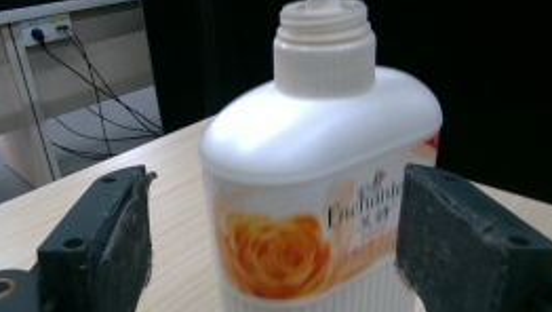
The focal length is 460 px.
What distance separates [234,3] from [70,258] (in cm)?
144.4

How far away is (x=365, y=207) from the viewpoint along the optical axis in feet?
0.52

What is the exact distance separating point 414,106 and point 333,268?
62 millimetres

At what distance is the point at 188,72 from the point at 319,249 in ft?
4.64

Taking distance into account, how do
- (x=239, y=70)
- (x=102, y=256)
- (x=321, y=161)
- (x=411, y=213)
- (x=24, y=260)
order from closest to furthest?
(x=102, y=256) → (x=411, y=213) → (x=321, y=161) → (x=24, y=260) → (x=239, y=70)

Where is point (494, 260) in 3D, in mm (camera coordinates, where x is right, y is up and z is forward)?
(34, -16, 74)

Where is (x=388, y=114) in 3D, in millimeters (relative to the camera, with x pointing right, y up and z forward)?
(36, 13, 153)

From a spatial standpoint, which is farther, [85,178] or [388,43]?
[388,43]

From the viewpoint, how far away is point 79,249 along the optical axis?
0.221 ft

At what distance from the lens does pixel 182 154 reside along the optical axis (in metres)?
0.54

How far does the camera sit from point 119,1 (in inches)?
64.01

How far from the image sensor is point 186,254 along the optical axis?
1.234ft

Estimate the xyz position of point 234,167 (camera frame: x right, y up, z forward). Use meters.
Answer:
(-0.013, -0.004, 0.142)

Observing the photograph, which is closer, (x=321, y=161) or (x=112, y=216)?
(x=112, y=216)

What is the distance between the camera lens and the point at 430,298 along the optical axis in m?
0.09

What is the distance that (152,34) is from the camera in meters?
1.40

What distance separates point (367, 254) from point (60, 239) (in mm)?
122

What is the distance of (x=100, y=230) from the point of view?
74 millimetres

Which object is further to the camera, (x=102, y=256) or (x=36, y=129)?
(x=36, y=129)

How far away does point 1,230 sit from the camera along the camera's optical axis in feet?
1.35

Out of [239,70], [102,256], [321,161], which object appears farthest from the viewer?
[239,70]

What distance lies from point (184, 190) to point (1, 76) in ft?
4.35

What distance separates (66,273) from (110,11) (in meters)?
1.79
